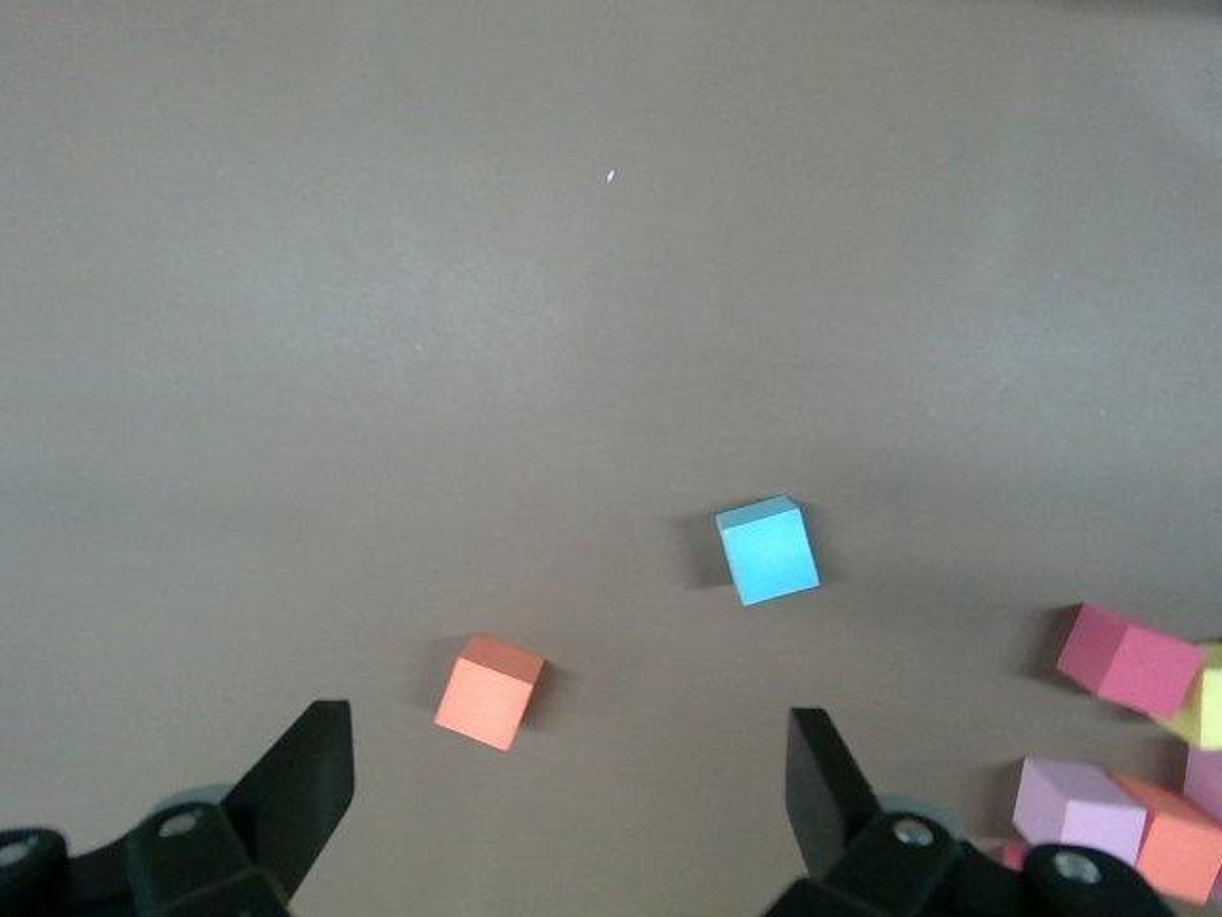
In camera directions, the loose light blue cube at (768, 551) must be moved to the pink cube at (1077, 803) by 24 cm right, 20 cm down and 1 cm forward.
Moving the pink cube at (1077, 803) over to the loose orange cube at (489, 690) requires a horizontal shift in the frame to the left.
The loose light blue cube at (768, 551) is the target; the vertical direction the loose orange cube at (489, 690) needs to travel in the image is up.
